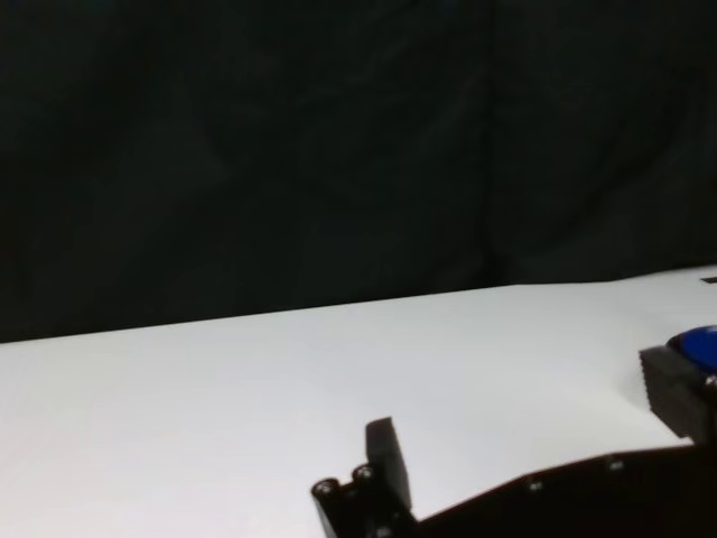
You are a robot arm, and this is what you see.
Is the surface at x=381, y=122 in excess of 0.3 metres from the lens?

Yes.

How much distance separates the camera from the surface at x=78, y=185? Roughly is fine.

Around 50 centimetres.

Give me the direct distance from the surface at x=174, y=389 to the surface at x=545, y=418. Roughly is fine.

Around 24 centimetres.

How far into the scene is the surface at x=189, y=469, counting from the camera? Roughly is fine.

Around 35 centimetres.

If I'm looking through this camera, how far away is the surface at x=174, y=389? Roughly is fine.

Around 45 centimetres.

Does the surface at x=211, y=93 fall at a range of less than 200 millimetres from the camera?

No.

